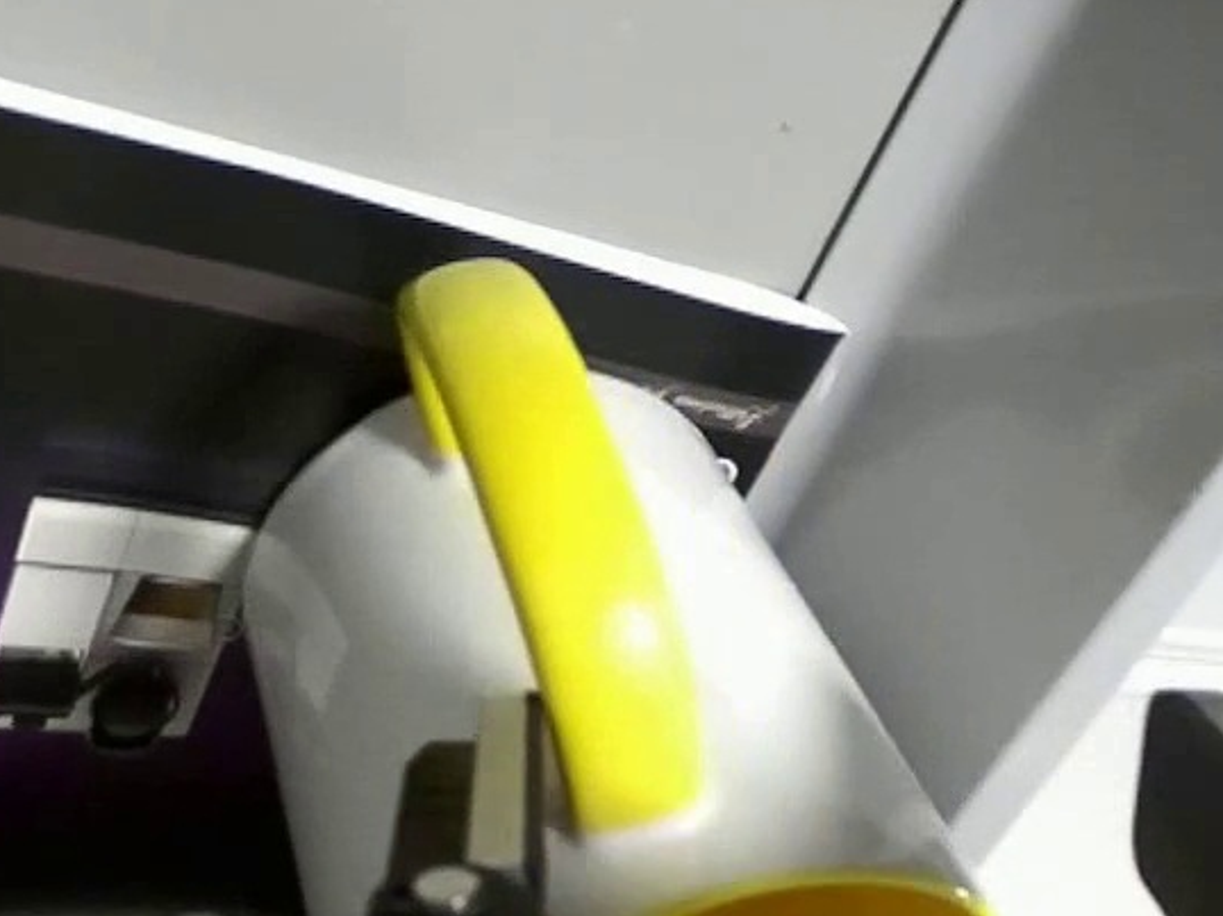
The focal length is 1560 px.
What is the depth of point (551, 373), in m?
0.18
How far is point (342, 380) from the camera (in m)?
0.22
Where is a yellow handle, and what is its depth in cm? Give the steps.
Pixel: (485, 342)
Opposite edges: (456, 264), (666, 816)
Apparent size = √((666 - 456)² + (816 - 264)²) = 591 px
Real size ≈ 7.2 cm
Distance from the camera = focal length · real size / apparent size = 1560 · 7.2 / 591 = 19.0 cm
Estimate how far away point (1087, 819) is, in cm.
35.6
